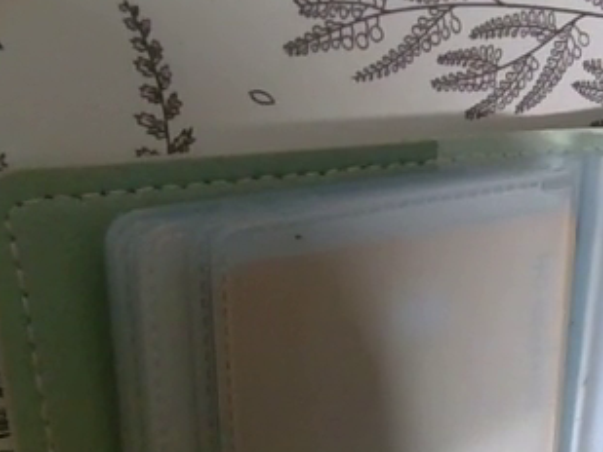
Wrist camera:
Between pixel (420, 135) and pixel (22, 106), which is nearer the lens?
Going with pixel (22, 106).
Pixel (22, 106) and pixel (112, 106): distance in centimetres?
I get 0.9 cm.
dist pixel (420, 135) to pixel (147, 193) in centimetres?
It's about 3.9 cm.
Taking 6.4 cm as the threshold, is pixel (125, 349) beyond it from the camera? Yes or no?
Yes
